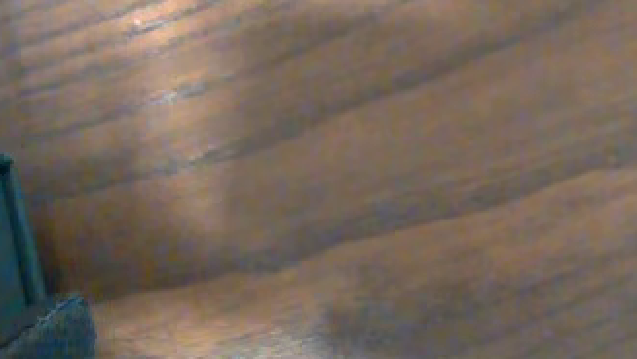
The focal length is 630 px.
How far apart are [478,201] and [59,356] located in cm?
7.9

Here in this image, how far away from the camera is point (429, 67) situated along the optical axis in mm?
133

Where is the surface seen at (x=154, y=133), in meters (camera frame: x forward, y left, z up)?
(0.149, 0.037, 0.011)

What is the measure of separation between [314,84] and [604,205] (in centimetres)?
6.6

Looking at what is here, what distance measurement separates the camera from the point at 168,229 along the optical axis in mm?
146

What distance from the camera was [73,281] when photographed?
5.95 inches

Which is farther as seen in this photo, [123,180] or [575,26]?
[123,180]

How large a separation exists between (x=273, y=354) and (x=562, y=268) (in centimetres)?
6.2

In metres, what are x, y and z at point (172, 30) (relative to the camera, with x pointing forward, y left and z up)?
(0.150, 0.034, 0.035)

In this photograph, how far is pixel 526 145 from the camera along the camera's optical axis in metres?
0.127

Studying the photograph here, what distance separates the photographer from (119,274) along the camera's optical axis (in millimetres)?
148

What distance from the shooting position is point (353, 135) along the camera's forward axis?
137 millimetres

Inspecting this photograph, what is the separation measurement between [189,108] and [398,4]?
53mm

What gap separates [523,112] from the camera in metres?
0.128

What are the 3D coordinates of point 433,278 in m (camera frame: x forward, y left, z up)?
(0.130, -0.024, -0.020)

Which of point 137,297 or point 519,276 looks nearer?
point 519,276

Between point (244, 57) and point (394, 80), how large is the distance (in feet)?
0.115

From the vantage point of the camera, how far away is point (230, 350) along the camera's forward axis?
0.140m

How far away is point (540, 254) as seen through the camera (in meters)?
0.125

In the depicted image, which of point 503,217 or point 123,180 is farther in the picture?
point 123,180

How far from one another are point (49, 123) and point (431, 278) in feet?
0.314
